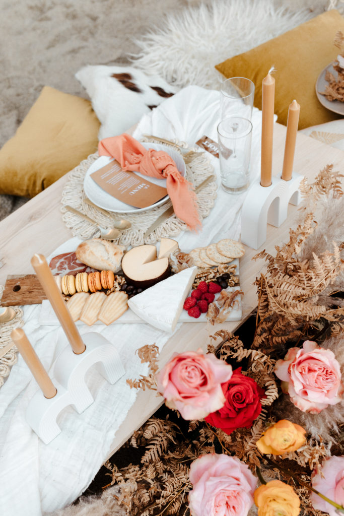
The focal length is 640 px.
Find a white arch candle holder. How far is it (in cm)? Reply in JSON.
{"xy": [73, 384], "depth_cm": 117.1}
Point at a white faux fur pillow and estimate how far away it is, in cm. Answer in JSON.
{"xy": [122, 95], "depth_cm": 200.7}
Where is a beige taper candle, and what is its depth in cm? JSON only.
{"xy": [266, 129], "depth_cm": 128.3}
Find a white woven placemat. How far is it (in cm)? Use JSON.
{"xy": [138, 218], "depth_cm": 151.9}
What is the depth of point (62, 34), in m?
2.59
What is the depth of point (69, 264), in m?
1.43
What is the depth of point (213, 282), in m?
1.34
